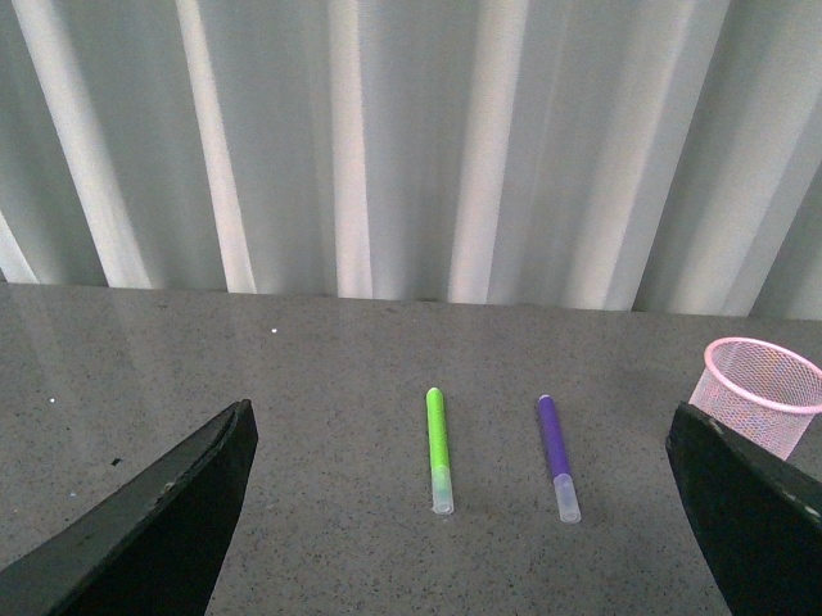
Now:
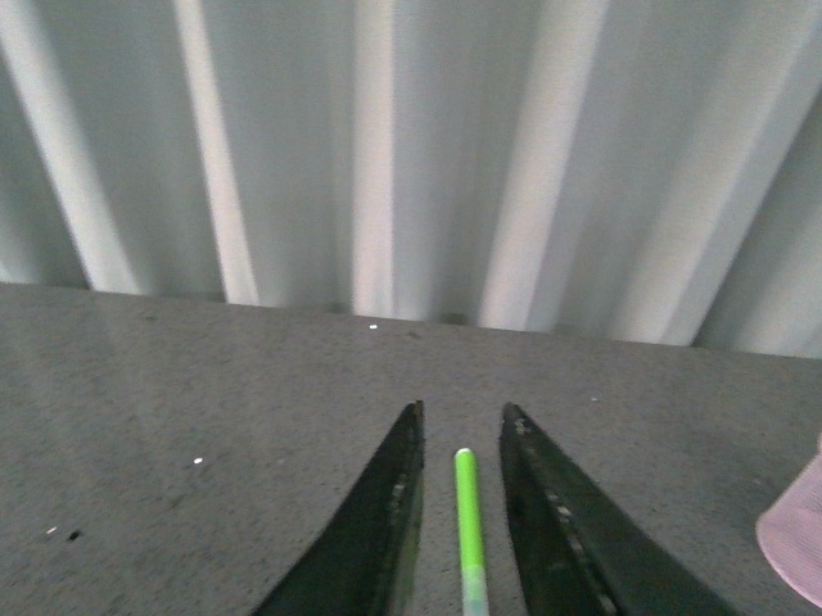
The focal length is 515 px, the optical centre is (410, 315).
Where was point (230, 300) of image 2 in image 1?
[231, 290]
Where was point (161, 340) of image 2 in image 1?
[173, 322]
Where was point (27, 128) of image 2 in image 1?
[56, 146]
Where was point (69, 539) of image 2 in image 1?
[112, 464]
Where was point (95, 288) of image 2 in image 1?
[113, 284]
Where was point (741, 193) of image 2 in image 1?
[652, 174]
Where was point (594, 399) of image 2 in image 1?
[544, 352]
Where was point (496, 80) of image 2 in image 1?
[447, 91]
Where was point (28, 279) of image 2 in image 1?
[53, 279]
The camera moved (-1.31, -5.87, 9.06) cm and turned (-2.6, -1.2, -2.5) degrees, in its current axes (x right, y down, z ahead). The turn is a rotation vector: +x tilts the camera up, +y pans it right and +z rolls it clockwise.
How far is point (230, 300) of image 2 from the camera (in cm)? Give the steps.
In image 1: (231, 290)
Lens distortion: small
Corrected for the turn = (231, 290) rotated by (2.6, 1.2, 2.5) degrees = (244, 259)
Shift in y = 259 - 300 = -41 px
Pixels from centre = 259 - 315 = -56 px
Depth = (focal length · move down - pixels from centre · move ahead) / shift = (515 · (-5.87) - (-56) · 9.06) / (-41) = (-3023.05 - (-507.36)) / (-41) = -2515.69 / (-41) = 61.4 cm
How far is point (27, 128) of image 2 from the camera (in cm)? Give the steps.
In image 1: (56, 146)
Lens distortion: small
Corrected for the turn = (56, 146) rotated by (2.6, 1.2, 2.5) degrees = (74, 107)
Shift in x = 74 - 27 = 47 px
Pixels from centre = 74 - 410 = -336 px
Depth = (focal length · move right - pixels from centre · move ahead) / shift = (515 · (-1.31) - (-336) · 9.06) / 47 = (-674.65 - (-3044.16)) / 47 = 2369.51 / 47 = 50.4 cm
